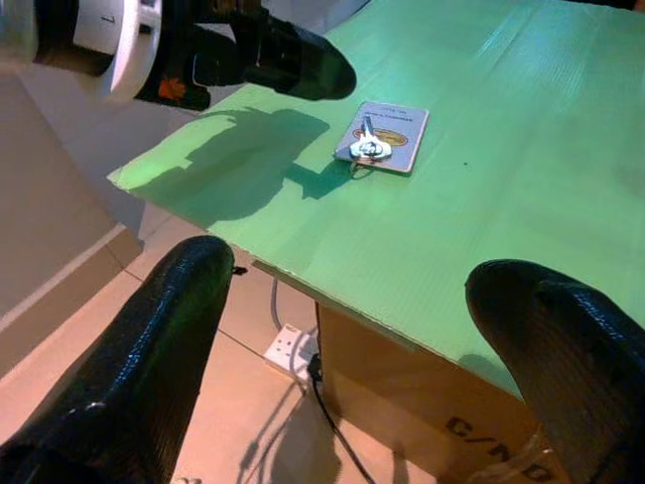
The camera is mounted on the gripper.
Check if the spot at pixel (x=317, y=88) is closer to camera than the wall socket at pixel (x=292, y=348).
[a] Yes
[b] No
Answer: a
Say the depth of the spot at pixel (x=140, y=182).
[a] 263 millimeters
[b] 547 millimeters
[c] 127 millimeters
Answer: a
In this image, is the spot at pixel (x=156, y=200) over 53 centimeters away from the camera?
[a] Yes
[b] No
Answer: b
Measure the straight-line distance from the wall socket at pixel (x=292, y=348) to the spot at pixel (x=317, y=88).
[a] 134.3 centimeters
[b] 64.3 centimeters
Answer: b
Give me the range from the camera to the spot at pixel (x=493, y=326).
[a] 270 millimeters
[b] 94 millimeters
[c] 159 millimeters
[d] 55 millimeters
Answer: b
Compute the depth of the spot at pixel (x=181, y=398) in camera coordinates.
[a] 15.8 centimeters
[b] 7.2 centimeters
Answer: b
